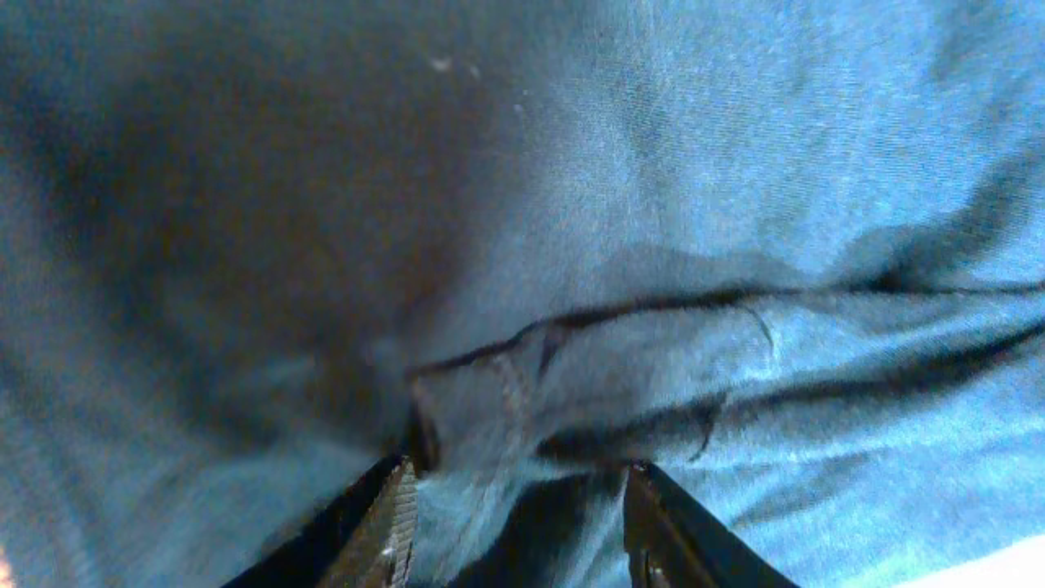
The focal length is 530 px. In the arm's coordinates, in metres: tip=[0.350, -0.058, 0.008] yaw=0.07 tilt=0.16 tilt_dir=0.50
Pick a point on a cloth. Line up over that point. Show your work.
Cloth: pixel (694, 198)
Where the gripper would land: (517, 471)
Error right in the image ≈ 0.032 m
Error up in the image ≈ 0.048 m
Image right, in the arm's axes = (cos(yaw), sin(yaw)) = (cos(0.07), sin(0.07)) = (0.998, 0.070)
Image up, in the arm's axes = (-sin(yaw), cos(yaw)) = (-0.070, 0.998)
Move = error right · image right + error up · image up = 0.032 · (0.998, 0.070) + 0.048 · (-0.070, 0.998) = (0.029, 0.050) m
Goal = tip + move = (0.350, -0.058) + (0.029, 0.050) = (0.379, -0.008) m
Length of the move = √(0.029² + 0.050²) = 0.058 m
Lined up before the move (within 0.02 m)? 0.058 ≥ 0.02, so no
